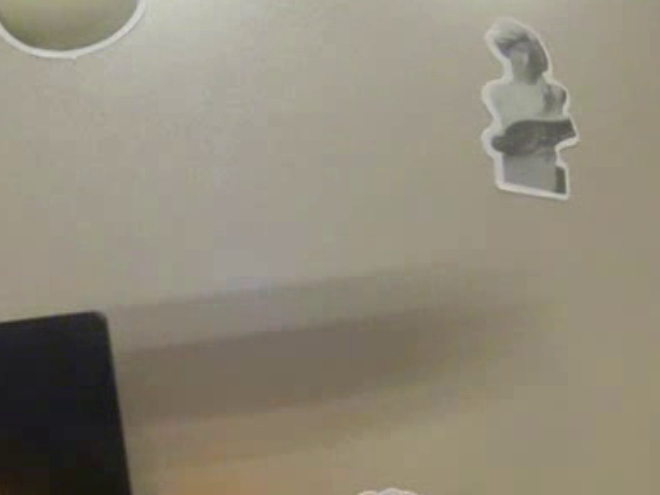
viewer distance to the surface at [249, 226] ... 145 mm.
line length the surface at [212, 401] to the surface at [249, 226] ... 54 mm.
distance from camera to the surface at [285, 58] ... 153 mm.
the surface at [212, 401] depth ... 139 mm.
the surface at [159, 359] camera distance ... 136 mm.
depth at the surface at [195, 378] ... 138 mm.
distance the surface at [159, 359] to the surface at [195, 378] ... 11 mm.
